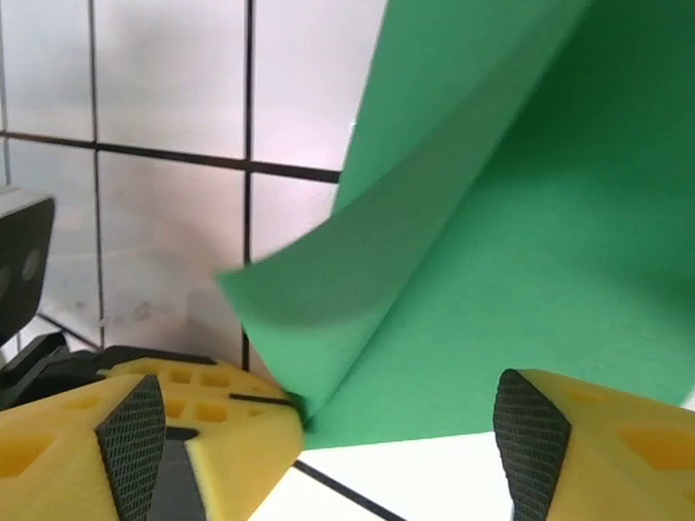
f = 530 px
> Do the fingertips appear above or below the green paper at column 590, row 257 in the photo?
below
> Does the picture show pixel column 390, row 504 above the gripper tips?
no
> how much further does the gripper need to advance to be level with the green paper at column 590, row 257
31 mm
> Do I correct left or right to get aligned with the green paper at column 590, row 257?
right
